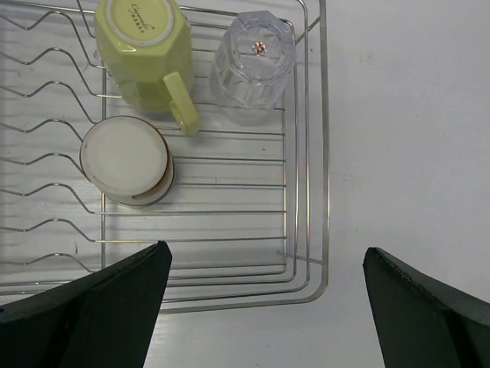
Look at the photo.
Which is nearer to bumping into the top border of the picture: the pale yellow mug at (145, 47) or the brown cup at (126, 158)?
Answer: the pale yellow mug
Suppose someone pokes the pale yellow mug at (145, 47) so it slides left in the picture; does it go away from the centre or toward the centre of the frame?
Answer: away from the centre
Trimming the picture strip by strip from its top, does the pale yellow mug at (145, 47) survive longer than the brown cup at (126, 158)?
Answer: no
